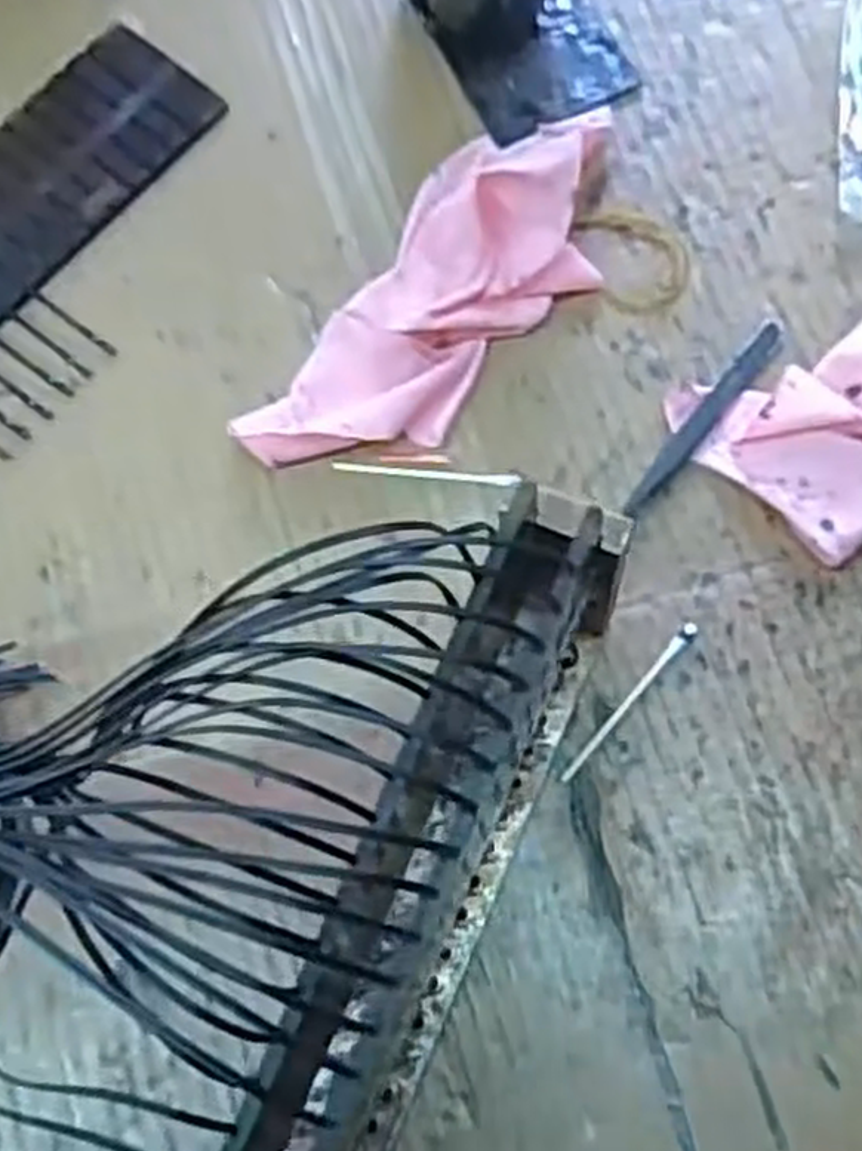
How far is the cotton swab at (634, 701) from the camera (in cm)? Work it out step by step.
Edges: (695, 624), (564, 783)
Physical size ~ 7.7 cm
Apparent size = sqrt((695 - 564)**2 + (783 - 624)**2) = 206 px
Focal length ~ 1100 px
Distance = focal length * physical size / apparent size = 1100 * 7.7 / 206 = 41.1 cm
